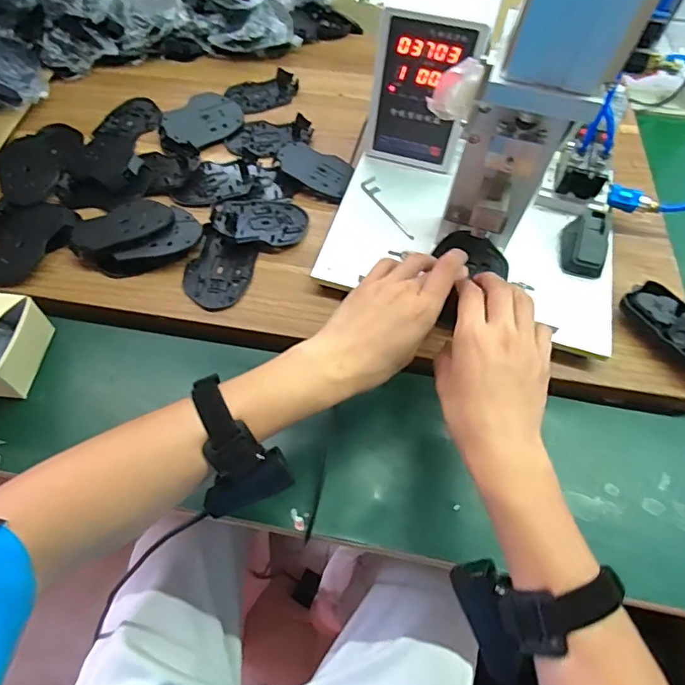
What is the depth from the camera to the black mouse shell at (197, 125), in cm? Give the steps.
Edges: (169, 140), (236, 102)
Physical span across the view ≈ 10.5 cm
Apparent span = √((236 - 169)² + (140 - 102)²) = 77 px
Focal length ≈ 500 px
Depth = focal length × physical span / apparent span = 500 × 10.5 / 77 = 68.2 cm
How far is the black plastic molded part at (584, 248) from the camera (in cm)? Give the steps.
Edges: (588, 208), (588, 278)
Physical span across the view ≈ 7.4 cm
Apparent span = 278 - 208 = 70 px
Depth = focal length × physical span / apparent span = 500 × 7.4 / 70 = 52.9 cm
